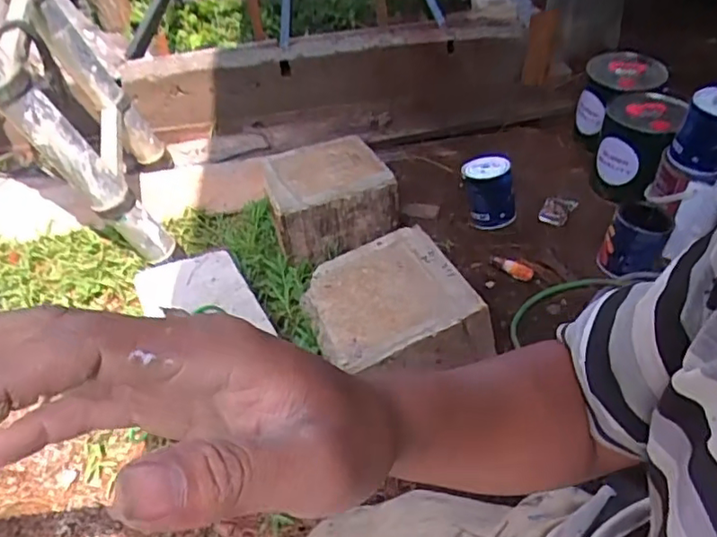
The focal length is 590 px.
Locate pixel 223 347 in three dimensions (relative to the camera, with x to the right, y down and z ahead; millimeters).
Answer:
(-44, 25, 191)

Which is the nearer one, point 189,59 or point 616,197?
point 616,197

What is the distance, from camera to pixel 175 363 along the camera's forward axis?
0.181 m

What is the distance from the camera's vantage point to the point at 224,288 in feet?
3.688

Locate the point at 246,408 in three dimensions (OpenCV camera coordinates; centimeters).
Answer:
(-3.7, 4.7, 19.7)

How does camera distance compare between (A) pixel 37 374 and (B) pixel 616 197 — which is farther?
(B) pixel 616 197

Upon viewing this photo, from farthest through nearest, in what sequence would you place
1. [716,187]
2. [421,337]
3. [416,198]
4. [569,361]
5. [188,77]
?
[188,77] > [416,198] > [716,187] > [421,337] > [569,361]

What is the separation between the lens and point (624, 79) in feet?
4.581

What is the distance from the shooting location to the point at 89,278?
4.366ft

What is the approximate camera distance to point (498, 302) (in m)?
1.144

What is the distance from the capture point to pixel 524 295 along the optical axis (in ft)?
3.756

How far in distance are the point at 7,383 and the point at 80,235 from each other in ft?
4.733

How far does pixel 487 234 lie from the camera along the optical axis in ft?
4.271

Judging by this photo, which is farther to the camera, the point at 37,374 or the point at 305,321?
the point at 305,321

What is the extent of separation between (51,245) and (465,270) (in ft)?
3.326

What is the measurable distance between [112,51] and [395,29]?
110.7cm

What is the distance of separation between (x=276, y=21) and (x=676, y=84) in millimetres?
1718

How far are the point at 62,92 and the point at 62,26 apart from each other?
0.653 ft

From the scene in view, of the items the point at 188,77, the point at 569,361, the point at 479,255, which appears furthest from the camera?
the point at 188,77

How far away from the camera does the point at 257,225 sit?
4.624 feet

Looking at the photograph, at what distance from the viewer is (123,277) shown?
1.320m

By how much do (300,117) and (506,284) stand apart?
86.8 centimetres

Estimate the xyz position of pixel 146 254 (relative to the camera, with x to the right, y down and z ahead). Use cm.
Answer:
(-47.5, -3.1, 131.7)
